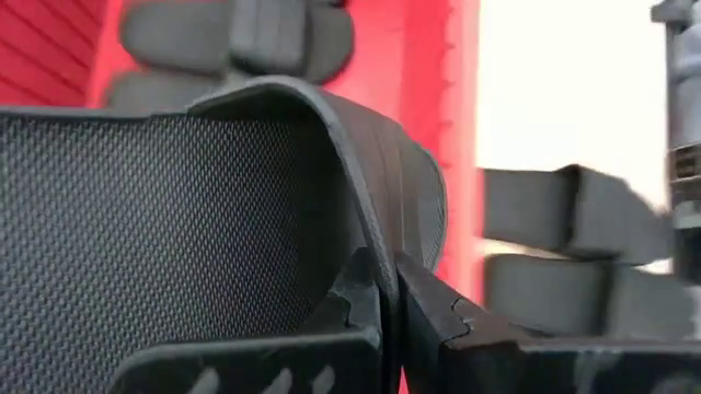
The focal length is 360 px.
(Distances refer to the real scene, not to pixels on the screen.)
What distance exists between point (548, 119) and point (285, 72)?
1.153 feet

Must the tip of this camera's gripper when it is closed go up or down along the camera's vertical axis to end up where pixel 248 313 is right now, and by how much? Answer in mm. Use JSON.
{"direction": "down", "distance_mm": 25}

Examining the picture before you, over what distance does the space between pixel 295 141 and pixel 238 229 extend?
4.2 cm

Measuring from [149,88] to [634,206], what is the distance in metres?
0.621

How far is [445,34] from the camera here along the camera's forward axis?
0.282 m

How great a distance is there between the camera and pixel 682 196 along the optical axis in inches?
17.67

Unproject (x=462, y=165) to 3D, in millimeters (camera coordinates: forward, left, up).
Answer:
(255, -79, 25)

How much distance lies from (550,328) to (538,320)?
0.66 inches

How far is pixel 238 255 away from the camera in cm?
13.7

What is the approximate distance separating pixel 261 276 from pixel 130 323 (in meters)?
0.047

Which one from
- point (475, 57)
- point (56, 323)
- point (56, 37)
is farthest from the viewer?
point (56, 37)

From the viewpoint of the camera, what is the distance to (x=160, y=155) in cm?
12.8

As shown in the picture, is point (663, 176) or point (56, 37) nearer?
point (56, 37)

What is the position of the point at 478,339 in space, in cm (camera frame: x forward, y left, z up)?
(5.7, -2.0, -2.2)

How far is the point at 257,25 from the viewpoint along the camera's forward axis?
1.337 feet

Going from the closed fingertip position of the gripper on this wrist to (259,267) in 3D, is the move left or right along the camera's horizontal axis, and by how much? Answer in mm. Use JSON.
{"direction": "left", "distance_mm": 47}

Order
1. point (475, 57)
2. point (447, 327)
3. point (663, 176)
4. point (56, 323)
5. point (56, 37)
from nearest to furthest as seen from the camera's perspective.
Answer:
point (447, 327) < point (56, 323) < point (475, 57) < point (56, 37) < point (663, 176)

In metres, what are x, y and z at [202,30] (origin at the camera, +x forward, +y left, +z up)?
(0.439, 0.189, 0.213)

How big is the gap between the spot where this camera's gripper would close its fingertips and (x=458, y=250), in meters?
0.149

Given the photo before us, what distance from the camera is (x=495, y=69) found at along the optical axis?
19.12 inches

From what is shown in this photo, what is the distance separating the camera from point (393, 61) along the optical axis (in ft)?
1.559

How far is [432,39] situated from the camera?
12.77 inches

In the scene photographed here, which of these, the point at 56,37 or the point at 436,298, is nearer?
the point at 436,298

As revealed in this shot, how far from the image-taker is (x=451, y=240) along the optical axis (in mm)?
249

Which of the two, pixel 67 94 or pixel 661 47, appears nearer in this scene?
pixel 67 94

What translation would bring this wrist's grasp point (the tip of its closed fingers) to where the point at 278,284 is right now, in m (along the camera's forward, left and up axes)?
(0.034, 0.040, -0.015)

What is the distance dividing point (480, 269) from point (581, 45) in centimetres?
35.1
